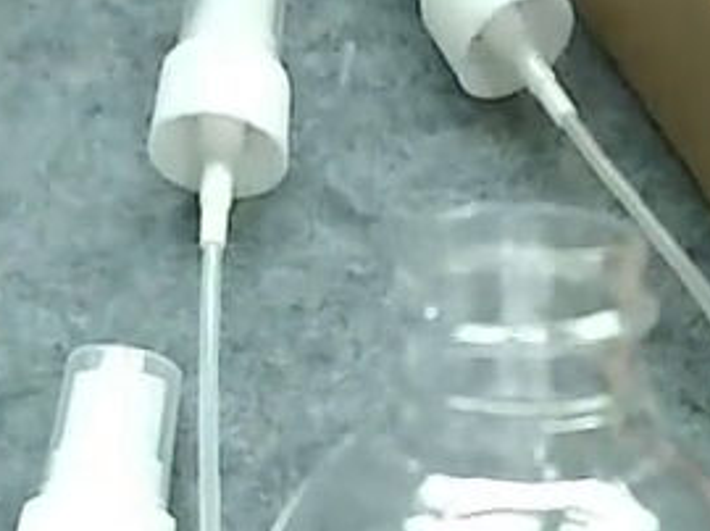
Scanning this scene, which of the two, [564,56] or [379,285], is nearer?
[379,285]

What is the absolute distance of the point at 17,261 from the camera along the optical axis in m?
0.210

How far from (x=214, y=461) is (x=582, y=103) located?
9.4cm

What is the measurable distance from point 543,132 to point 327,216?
4.3 cm

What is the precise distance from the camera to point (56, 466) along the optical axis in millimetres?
176

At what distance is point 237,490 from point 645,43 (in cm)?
10.2

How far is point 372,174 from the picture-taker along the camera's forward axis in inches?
8.43

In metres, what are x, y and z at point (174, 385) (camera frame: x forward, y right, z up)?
(0.188, -0.028, -0.019)

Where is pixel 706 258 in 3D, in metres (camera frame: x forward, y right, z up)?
(0.203, 0.061, 0.001)

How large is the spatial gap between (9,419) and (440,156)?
0.086 metres

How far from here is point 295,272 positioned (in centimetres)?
20.6

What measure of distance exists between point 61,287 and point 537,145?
0.087m

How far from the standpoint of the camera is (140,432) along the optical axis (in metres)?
0.179

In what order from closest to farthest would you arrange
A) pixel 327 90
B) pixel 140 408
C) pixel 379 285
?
pixel 140 408, pixel 379 285, pixel 327 90

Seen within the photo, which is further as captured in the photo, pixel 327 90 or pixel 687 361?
pixel 327 90

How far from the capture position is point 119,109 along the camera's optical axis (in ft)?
0.736

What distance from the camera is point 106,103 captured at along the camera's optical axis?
0.225 meters

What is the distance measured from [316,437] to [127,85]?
0.079 meters

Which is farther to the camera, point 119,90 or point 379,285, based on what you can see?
point 119,90

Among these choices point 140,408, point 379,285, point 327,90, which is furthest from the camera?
point 327,90

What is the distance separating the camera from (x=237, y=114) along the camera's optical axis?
0.196 meters

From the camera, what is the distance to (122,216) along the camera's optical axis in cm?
21.3

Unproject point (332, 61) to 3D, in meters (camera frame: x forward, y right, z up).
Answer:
(0.227, -0.004, 0.038)
